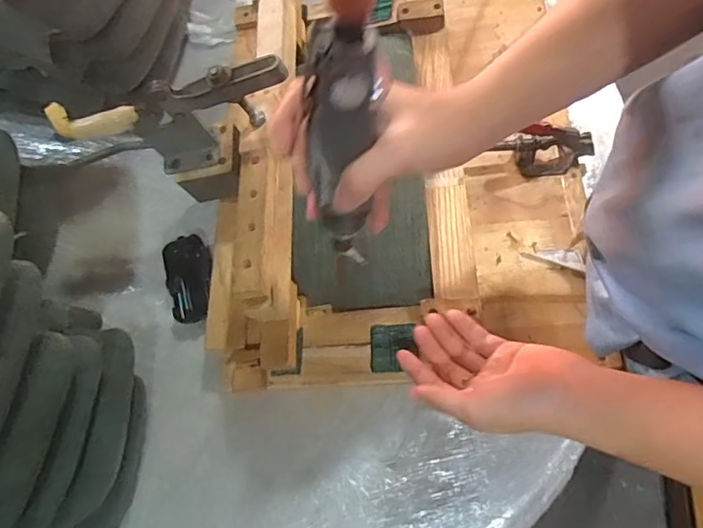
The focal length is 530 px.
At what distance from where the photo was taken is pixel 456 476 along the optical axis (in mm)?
543

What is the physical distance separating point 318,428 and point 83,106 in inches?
20.62

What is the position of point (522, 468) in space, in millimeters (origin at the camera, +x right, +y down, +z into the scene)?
(174, 208, 542)

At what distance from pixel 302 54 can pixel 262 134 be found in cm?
20.6

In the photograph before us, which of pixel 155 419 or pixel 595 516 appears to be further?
pixel 595 516

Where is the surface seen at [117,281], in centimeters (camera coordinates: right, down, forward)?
(-30.5, 2.3, 69.4)

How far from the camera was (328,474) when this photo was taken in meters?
0.560

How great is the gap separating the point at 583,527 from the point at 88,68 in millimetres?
1263

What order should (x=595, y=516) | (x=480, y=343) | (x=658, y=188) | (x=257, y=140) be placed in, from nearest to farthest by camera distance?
(x=658, y=188) < (x=480, y=343) < (x=257, y=140) < (x=595, y=516)

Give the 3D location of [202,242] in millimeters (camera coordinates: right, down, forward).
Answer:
(-189, -27, 678)

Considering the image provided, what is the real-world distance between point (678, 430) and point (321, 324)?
32.8 cm

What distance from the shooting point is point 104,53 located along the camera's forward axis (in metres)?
0.663

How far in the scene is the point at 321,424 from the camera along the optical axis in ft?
1.920

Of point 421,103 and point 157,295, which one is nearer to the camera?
point 421,103

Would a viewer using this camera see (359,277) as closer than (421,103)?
No

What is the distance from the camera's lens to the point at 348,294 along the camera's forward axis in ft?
1.872

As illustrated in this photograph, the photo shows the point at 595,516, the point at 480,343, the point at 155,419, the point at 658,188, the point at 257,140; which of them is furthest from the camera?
the point at 595,516

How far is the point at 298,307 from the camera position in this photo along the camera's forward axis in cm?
57.7

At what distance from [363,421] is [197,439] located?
19.1 centimetres

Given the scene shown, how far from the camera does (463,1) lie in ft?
2.450

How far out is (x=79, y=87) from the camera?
68.3cm

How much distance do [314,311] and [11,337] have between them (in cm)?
28.1

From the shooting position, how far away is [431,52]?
67.1 cm
